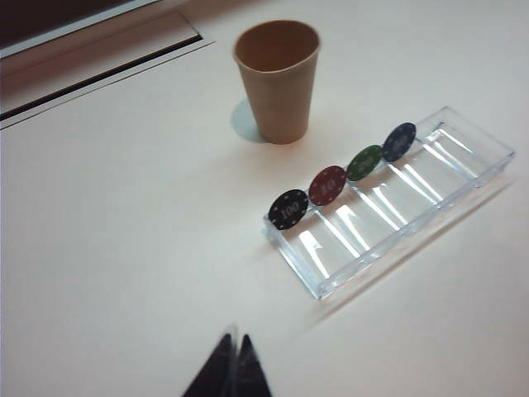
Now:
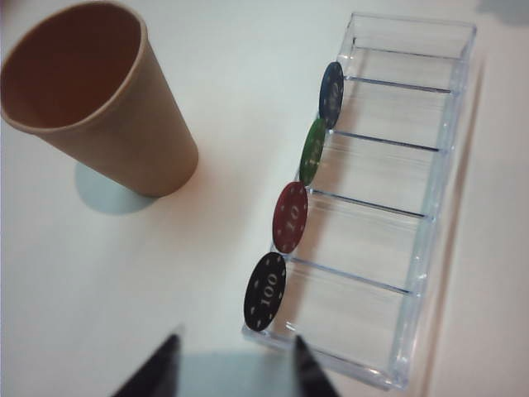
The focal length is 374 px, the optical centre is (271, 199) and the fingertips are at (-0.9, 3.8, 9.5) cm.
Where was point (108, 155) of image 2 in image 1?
[261, 97]
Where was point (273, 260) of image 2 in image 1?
[301, 197]
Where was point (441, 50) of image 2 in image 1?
[486, 157]
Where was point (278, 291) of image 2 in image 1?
[294, 218]
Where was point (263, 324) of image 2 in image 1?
[276, 224]
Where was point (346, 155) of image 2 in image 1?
[384, 180]
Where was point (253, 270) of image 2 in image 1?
[288, 190]
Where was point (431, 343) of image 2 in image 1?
[353, 294]
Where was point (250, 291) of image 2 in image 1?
[280, 198]
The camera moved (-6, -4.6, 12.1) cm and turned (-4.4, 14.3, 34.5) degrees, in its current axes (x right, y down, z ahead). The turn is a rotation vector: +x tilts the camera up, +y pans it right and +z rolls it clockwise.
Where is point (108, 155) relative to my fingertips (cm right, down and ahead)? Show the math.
Same point in image 1: (261, 97)
Lens distortion: small
Corrected for the turn = (261, 97) rotated by (4.4, -14.3, -34.5) degrees = (98, 115)
Disparity in y = 115 - 155 = -40 px
Pixels from centre = 115 - 199 = -84 px
Depth = (focal length × move down - pixels from centre × move ahead) / disparity = (374 × (-4.6) - (-84) × 12.1) / (-40) = (-1720.4 - (-1016.4)) / (-40) = -704 / (-40) = 17.6 cm
Right of the camera = (x - centre x) × depth / focal length = (108 - 271) × 17.6 / 374 = -7.7 cm
Down from the camera = (y - centre y) × depth / focal length = (155 - 199) × 17.6 / 374 = -2.1 cm
From the fingertips = (right, down, depth) - fingertips = (-7.7, -2.1, 17.6) - (-0.9, 3.8, 9.5) = (-6.8, -5.9, 8.1) cm
Between the fingers? no
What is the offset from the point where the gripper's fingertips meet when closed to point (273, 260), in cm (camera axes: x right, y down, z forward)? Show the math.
Same point in image 1: (301, 197)
Lens distortion: small
Corrected for the turn = (301, 197) rotated by (4.4, -14.3, -34.5) degrees = (197, 180)
Disparity in y = 180 - 260 = -80 px
Pixels from centre = 180 - 199 = -19 px
Depth = (focal length × move down - pixels from centre × move ahead) / disparity = (374 × (-4.6) - (-19) × 12.1) / (-80) = (-1720.4 - (-229.9)) / (-80) = -1490.5 / (-80) = 18.6 cm
Right of the camera = (x - centre x) × depth / focal length = (273 - 271) × 18.6 / 374 = 0.1 cm
Down from the camera = (y - centre y) × depth / focal length = (260 - 199) × 18.6 / 374 = 3.0 cm
From the fingertips = (right, down, depth) - fingertips = (0.1, 3.0, 18.6) - (-0.9, 3.8, 9.5) = (1.0, -0.8, 9.1) cm
Between the fingers? no
